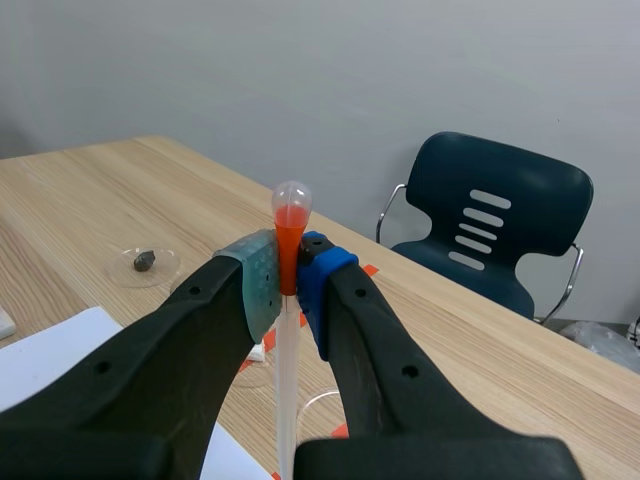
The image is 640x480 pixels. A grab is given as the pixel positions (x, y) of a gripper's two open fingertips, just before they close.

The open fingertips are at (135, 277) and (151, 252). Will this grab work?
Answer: Yes

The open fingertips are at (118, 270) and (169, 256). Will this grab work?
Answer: Yes

